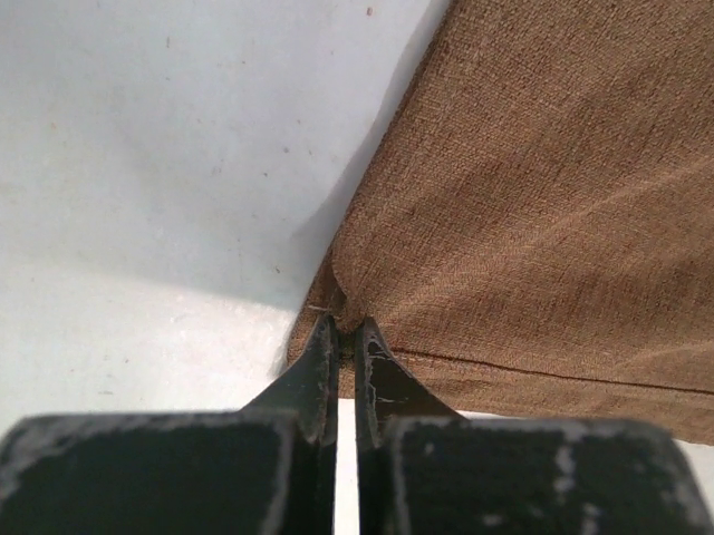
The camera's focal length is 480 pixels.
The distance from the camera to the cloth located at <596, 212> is 6 inches.
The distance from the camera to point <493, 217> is 6 inches.
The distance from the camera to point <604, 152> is 6 inches.
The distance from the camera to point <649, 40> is 5 inches.
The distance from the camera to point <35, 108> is 4 inches.
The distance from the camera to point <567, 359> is 7 inches.
